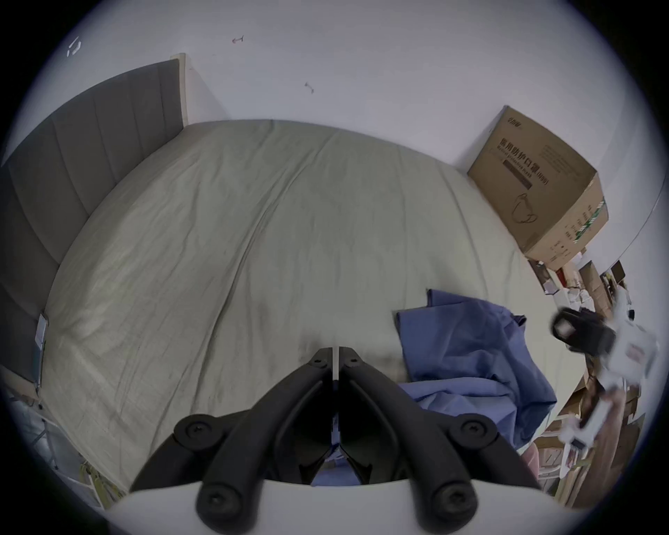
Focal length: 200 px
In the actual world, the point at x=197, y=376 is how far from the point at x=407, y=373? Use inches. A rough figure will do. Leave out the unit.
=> 11
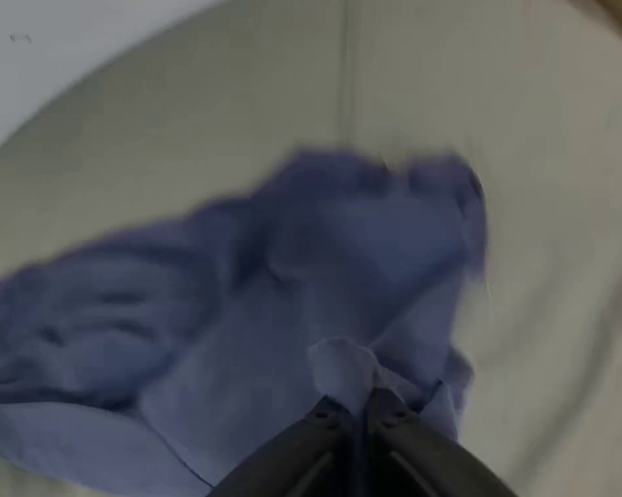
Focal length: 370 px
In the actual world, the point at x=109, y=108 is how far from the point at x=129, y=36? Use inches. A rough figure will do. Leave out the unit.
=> 9
